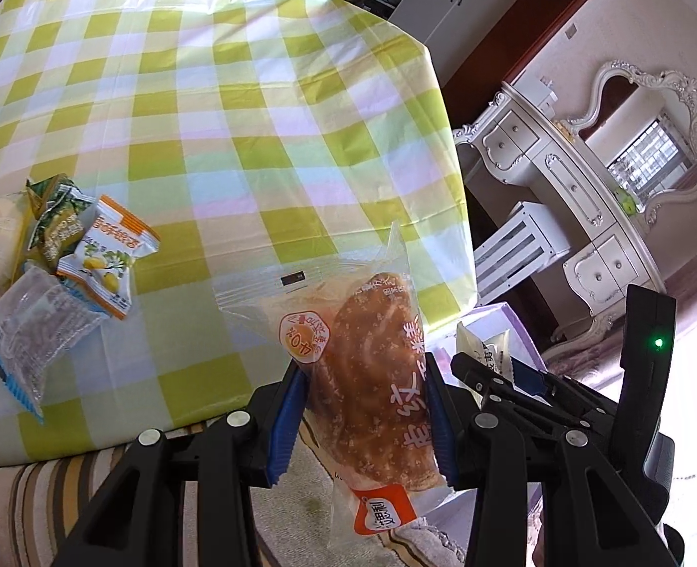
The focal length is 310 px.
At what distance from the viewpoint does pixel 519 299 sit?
1.60 meters

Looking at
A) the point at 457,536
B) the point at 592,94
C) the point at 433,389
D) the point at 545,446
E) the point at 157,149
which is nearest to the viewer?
the point at 545,446

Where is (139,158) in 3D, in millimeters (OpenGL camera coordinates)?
(-197, 116, -222)

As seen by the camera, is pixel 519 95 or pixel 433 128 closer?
pixel 433 128

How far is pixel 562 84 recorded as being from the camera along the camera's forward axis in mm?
1131

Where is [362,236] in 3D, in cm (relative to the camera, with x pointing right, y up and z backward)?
(1.3, 4.6, -29.8)

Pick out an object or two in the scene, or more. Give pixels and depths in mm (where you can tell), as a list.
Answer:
- counter (223, 118): 296 mm
- clear-wrapped brown bread packet (377, 393)
- orange-and-white fruit packet (109, 258): 146 mm
- green packet (55, 225)

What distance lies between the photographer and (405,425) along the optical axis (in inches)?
3.93

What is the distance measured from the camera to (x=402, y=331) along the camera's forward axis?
0.368ft

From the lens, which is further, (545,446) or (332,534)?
(332,534)

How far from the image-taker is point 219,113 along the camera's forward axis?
11.70 inches

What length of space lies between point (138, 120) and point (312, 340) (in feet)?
1.05

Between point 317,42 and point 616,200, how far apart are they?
1372mm

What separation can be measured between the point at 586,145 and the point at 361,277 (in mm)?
1772

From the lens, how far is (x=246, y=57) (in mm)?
344

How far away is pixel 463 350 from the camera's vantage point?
212 mm

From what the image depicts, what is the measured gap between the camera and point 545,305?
1.58m

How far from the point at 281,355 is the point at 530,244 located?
1.14 m
